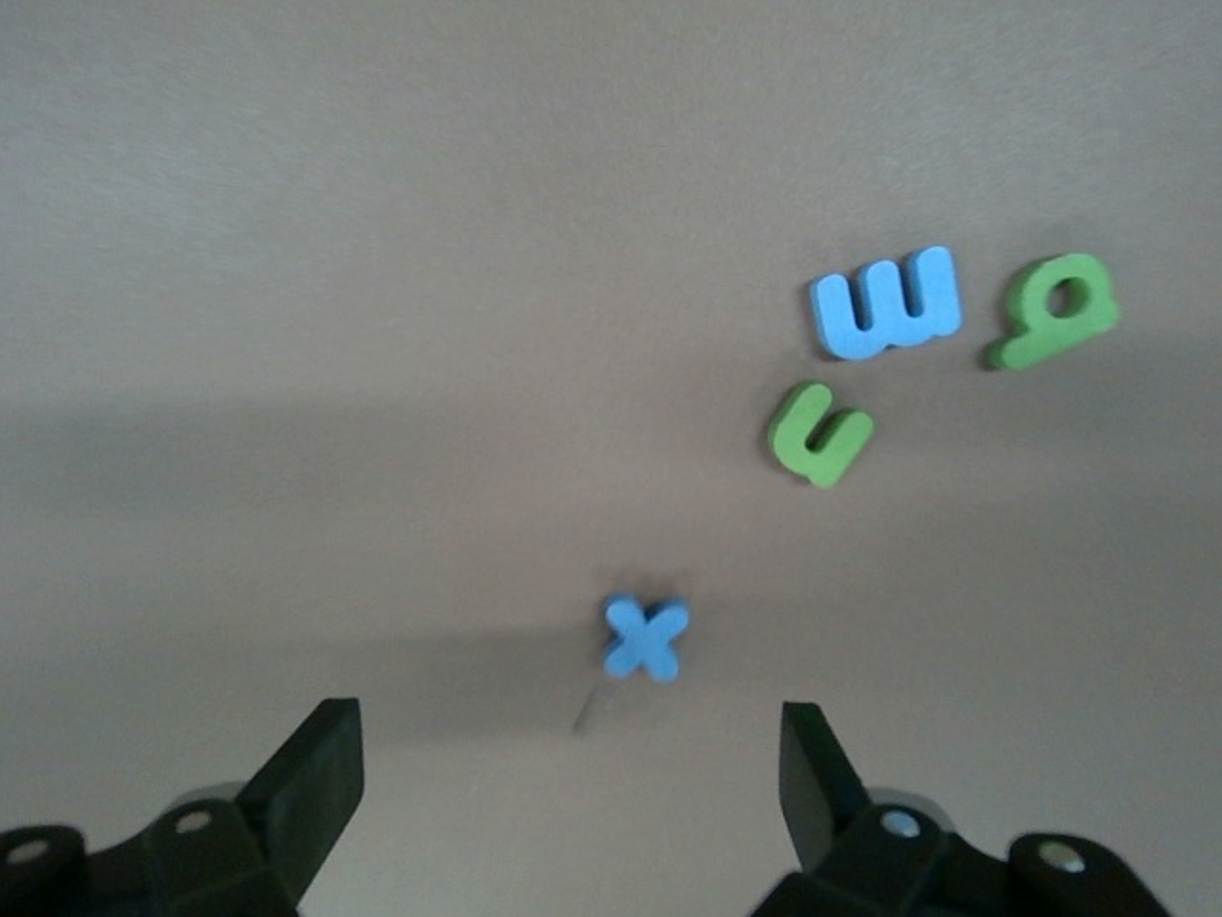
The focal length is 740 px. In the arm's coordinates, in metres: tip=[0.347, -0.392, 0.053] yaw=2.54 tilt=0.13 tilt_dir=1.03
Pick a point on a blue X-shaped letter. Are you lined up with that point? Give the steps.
Blue X-shaped letter: pixel (642, 639)
Spot straight below the gripper: (581, 625)
Offset right in the picture ~ 0.018 m
Offset up in the picture ~ -0.002 m
Picture right, in the arm's axes = (cos(yaw), sin(yaw)) = (cos(2.54), sin(2.54)) = (-0.824, 0.566)
Picture up, in the arm's axes = (-sin(yaw), cos(yaw)) = (-0.566, -0.824)
Move = offset right * picture right + offset up * picture up = 0.018 * (-0.824, 0.566) + (-0.002) * (-0.566, -0.824) = (-0.014, 0.012) m
Target = tip + move = (0.347, -0.392) + (-0.014, 0.012) = (0.333, -0.380) m
Distance to move = sqrt((-0.014)**2 + 0.012**2) = 0.018 m
Lined up (within 0.02 m)? 0.018 < 0.02, so yes
